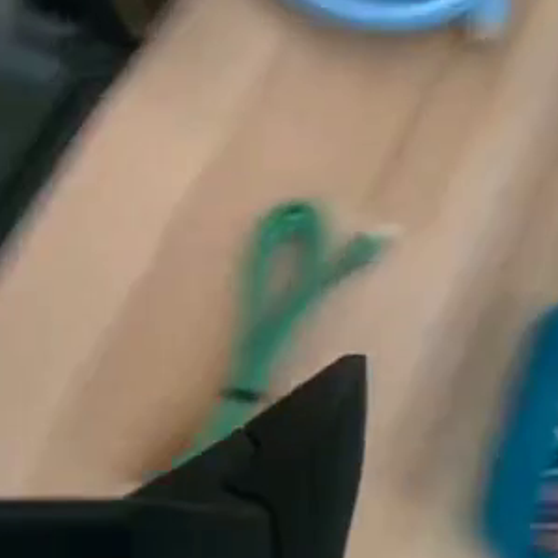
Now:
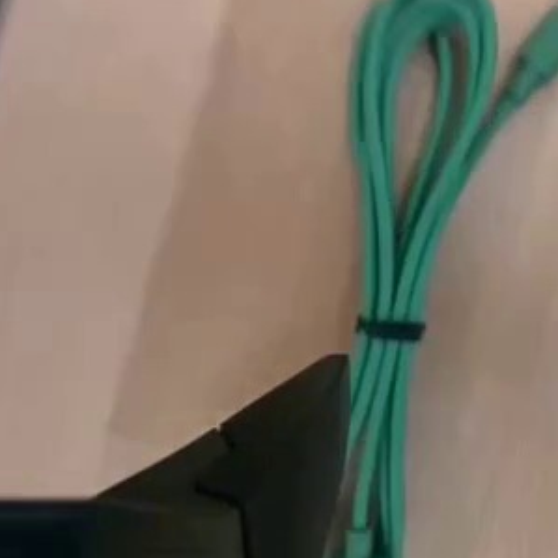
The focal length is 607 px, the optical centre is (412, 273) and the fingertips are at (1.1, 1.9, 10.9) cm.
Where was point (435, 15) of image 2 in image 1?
[300, 223]
